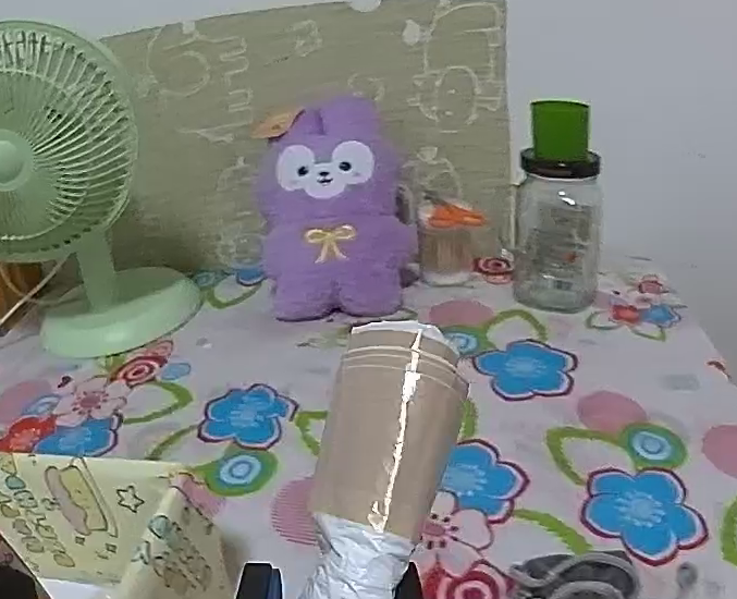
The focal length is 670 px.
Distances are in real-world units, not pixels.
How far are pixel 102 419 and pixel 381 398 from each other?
451 mm

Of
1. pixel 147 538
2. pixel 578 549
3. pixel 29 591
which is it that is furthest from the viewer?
pixel 578 549

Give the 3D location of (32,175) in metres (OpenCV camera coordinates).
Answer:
(-0.263, -0.107, 0.481)

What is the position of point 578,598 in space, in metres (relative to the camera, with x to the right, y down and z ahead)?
(0.096, 0.129, 0.267)

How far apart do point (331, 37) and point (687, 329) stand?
0.44 metres

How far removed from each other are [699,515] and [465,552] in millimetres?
150

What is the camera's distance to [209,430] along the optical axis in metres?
0.47

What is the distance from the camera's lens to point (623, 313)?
1.948 ft

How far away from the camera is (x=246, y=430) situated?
0.47 m

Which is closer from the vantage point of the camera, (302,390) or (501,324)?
(302,390)

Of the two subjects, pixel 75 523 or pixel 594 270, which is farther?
pixel 594 270

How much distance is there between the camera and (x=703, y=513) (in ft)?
1.18

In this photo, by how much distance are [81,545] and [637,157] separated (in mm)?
649

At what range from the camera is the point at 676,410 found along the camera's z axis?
1.500ft

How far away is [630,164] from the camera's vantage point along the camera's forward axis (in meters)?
0.69

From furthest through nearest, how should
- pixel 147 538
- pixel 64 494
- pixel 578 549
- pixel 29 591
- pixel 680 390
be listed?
pixel 680 390 → pixel 578 549 → pixel 64 494 → pixel 147 538 → pixel 29 591

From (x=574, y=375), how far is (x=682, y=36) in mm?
406

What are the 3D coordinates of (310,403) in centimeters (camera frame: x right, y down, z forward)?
(-4.3, 7.8, 49.8)

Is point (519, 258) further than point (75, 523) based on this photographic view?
Yes

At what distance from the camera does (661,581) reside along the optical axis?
0.32 metres

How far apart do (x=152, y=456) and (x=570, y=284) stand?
1.262 feet

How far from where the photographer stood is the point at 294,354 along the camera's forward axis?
1.858ft

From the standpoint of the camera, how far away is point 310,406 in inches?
19.45
